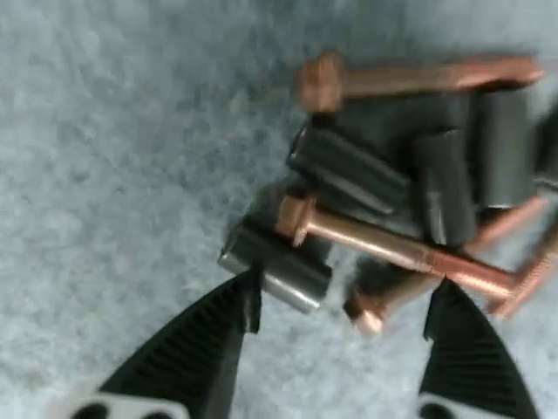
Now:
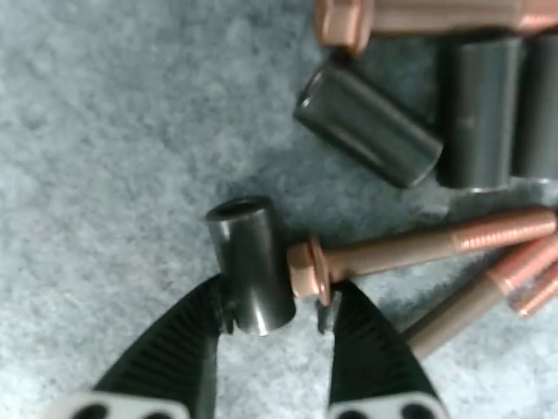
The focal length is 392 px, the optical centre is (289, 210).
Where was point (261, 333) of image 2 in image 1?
moved
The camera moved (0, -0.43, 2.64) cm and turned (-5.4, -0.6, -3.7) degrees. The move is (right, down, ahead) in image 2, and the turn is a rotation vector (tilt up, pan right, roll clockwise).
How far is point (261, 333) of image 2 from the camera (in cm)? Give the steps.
Match in image 1: it moved, so can't triangulate
Depth by eye ≈ 10.6 cm
